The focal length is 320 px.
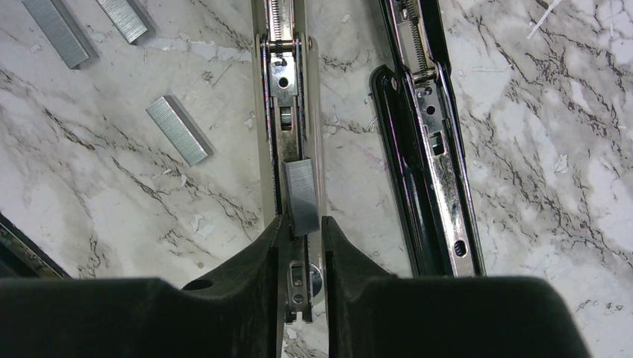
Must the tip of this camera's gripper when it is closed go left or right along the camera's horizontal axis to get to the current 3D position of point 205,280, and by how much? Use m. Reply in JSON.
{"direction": "left", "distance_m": 0.021}

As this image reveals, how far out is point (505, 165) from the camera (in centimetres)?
18.0

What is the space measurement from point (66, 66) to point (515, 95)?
0.232 meters

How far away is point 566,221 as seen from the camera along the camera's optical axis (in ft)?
0.623

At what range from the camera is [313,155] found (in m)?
0.164

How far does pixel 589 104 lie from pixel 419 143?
0.105m

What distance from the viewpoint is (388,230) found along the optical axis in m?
0.190

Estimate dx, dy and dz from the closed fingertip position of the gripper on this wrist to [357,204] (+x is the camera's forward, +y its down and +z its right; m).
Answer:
(0.036, -0.005, 0.027)

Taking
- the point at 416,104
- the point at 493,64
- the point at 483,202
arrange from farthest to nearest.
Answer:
1. the point at 483,202
2. the point at 493,64
3. the point at 416,104

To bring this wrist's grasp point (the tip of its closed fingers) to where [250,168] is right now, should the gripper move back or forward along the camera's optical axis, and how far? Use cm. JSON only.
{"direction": "forward", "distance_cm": 2.9}

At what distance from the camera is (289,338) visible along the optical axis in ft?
0.694

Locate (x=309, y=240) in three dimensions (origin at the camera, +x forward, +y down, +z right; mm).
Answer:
(160, 29, -4)

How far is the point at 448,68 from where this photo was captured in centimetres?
13.8

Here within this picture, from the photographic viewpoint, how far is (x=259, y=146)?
0.170m

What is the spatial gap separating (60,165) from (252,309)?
17.3cm

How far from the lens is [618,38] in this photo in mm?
161

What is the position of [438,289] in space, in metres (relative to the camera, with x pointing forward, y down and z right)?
(0.033, 0.011, 0.012)

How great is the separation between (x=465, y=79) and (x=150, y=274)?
0.695 feet

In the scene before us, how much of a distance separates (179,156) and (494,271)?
0.199 metres

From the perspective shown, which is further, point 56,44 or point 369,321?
point 56,44

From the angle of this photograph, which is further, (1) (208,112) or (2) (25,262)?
(2) (25,262)

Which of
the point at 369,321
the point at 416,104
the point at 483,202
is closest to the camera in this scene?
the point at 369,321

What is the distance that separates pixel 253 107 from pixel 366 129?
60mm

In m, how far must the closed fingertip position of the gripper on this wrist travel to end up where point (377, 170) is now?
0.054

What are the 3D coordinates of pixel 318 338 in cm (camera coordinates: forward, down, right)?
(21.2, 10.4, 0.0)

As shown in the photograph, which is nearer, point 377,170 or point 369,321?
point 369,321

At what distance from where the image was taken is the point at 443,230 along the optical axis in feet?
0.519
